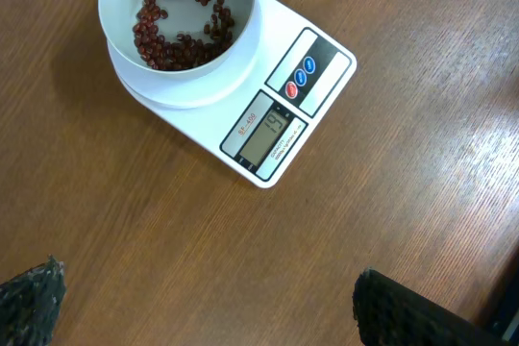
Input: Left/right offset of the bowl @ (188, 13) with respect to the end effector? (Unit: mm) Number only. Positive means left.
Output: 22
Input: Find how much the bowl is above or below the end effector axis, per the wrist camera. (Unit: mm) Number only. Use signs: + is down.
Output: -79
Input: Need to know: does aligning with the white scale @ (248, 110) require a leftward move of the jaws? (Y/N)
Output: N
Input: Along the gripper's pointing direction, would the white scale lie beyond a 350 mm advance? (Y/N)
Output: N
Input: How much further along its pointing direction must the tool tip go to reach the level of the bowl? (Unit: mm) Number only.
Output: 242
